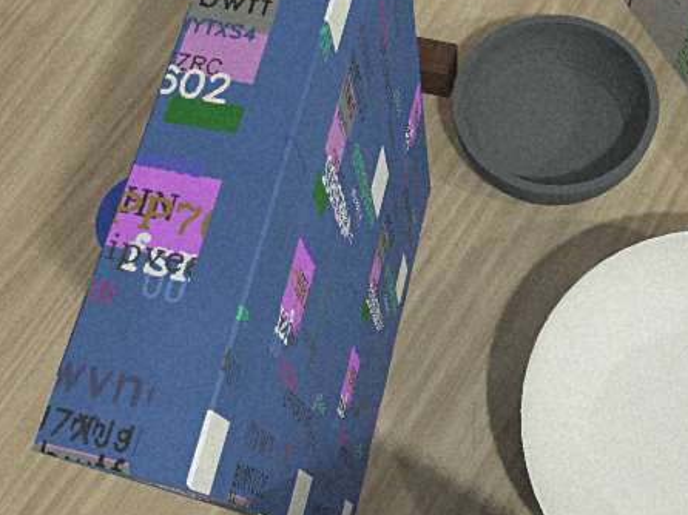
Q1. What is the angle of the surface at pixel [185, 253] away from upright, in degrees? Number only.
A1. 90

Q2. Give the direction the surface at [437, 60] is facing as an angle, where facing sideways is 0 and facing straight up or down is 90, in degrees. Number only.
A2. 90

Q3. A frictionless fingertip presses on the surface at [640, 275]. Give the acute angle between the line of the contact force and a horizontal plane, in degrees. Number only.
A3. 30

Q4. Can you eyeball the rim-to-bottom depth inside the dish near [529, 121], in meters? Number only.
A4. 0.028

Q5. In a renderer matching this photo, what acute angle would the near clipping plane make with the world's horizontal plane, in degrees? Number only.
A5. 21

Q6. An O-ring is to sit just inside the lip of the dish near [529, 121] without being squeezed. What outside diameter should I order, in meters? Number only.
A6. 0.084

